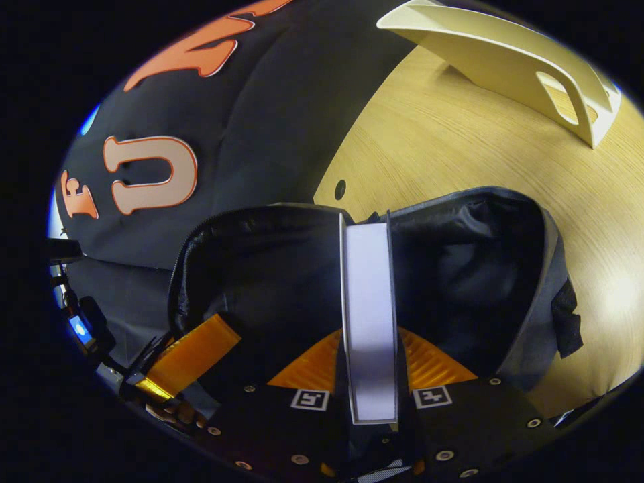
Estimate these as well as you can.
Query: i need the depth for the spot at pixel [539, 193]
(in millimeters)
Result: Seen from the camera, the spot at pixel [539, 193] lies at a depth of 129 millimeters.
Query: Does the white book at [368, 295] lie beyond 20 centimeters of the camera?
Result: No
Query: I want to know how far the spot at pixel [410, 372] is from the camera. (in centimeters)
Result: From where the picture was taken, the spot at pixel [410, 372] is about 7.9 centimeters away.
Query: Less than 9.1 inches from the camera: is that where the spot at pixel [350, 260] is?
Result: Yes
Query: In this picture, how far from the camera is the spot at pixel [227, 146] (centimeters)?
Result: In this image, the depth of the spot at pixel [227, 146] is roughly 42.3 centimeters.
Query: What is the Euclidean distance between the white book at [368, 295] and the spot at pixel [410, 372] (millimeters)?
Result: The actual distance between the white book at [368, 295] and the spot at pixel [410, 372] is close to 57 millimeters.
